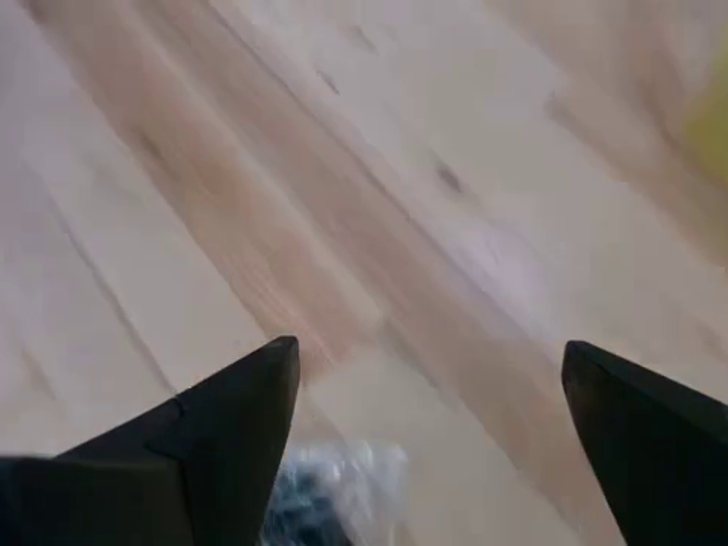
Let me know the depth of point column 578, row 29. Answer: ~221mm
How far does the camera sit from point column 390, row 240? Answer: ~211mm
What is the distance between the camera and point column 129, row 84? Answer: ~257mm
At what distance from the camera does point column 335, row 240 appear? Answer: ~215mm
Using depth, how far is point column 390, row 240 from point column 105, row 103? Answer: ~167mm
